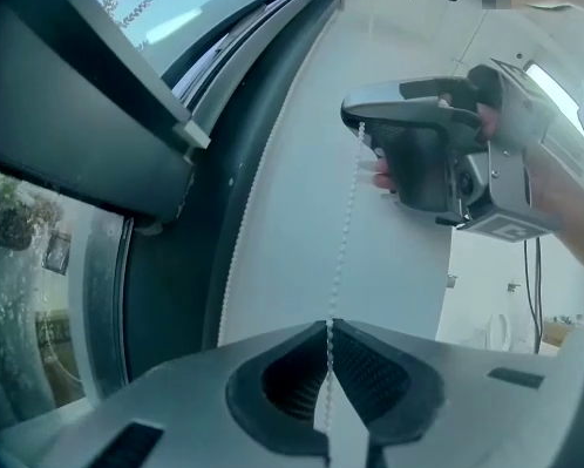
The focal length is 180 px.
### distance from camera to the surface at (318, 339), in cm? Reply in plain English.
The range from the camera to the surface at (318, 339) is 9.2 centimetres.

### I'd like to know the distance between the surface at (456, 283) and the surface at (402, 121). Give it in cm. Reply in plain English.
The distance of the surface at (456, 283) from the surface at (402, 121) is about 207.7 centimetres.

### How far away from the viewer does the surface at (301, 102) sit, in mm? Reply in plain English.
The distance from the camera to the surface at (301, 102) is 209 millimetres.

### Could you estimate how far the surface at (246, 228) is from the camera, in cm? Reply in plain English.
The surface at (246, 228) sits 18.7 centimetres from the camera.

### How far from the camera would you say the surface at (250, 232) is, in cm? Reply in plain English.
The surface at (250, 232) has a depth from the camera of 18.5 centimetres.

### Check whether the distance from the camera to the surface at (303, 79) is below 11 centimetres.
no

